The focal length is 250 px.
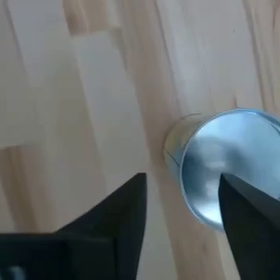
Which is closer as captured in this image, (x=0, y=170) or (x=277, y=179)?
(x=277, y=179)

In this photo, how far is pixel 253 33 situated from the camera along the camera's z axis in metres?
0.219

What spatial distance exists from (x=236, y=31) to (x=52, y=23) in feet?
0.528

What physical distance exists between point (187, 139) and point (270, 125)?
4.4 centimetres

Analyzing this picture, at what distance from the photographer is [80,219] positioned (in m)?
0.065

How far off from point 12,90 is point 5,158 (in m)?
0.058

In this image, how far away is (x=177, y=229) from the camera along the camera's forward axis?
22.5cm

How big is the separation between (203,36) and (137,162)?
12.6 centimetres

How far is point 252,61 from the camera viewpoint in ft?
0.722

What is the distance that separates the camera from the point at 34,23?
0.724ft

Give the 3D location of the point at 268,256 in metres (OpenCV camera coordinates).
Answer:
(0.034, 0.030, 0.063)

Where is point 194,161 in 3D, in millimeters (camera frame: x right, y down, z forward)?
(28, 11, 128)

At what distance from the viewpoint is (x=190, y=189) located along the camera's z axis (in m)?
0.128

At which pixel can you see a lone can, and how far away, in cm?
(240, 166), 12.6 cm

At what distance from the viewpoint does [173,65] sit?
0.725 feet

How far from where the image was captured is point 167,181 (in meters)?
0.224

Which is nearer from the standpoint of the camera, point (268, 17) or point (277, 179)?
point (277, 179)
